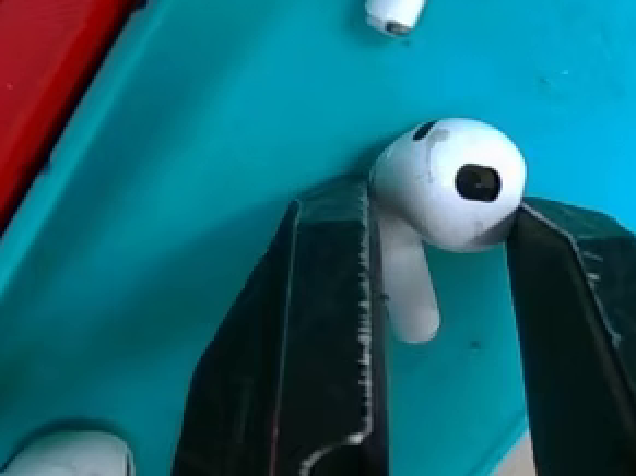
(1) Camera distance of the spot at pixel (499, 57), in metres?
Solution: I'd say 0.097 m.
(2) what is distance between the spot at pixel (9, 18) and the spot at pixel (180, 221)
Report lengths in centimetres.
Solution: Approximately 2.8 cm.
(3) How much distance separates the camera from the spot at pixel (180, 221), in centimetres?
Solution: It's about 9.9 cm away.
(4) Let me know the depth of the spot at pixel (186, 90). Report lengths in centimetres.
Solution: Its depth is about 9.3 cm.
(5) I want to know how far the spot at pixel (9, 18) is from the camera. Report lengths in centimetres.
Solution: Roughly 8.9 cm from the viewpoint.
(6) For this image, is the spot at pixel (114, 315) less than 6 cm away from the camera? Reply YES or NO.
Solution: NO.
